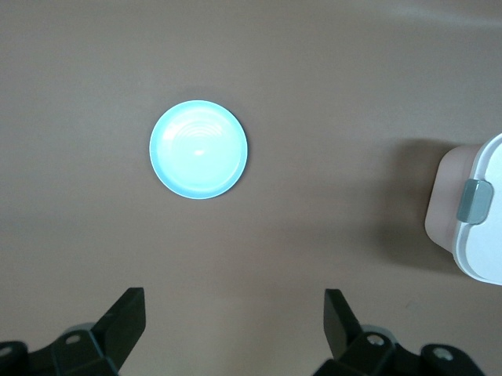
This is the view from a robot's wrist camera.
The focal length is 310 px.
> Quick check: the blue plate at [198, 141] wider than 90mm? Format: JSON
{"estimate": true}
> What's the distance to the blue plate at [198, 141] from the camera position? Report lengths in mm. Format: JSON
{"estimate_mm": 579}
